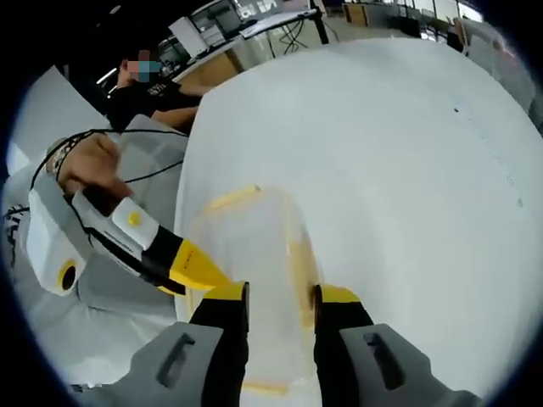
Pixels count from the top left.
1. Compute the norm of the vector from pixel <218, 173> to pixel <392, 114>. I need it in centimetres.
31.7 centimetres
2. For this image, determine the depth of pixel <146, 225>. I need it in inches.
3.4 inches
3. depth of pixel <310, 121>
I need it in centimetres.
27.3 centimetres
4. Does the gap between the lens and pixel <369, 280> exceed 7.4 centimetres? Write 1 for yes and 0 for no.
1
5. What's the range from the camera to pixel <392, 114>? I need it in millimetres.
223 millimetres
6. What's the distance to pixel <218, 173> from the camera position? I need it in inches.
11.9 inches
